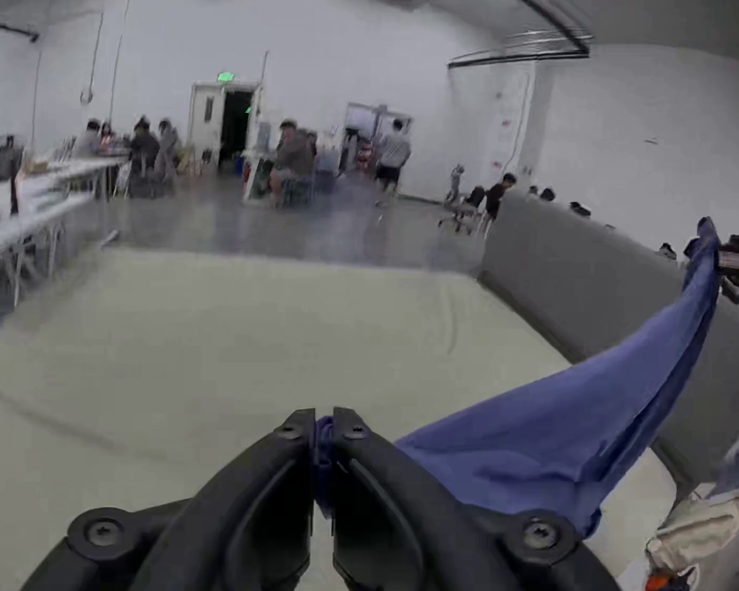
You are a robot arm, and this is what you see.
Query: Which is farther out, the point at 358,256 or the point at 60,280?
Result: The point at 358,256.
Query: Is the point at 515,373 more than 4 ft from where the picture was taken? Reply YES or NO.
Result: NO.
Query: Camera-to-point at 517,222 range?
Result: 4.4 ft.
